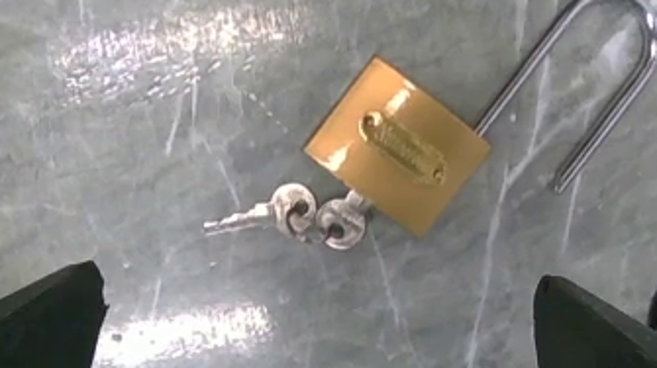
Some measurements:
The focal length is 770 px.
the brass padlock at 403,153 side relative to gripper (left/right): right
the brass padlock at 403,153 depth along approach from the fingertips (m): 0.113
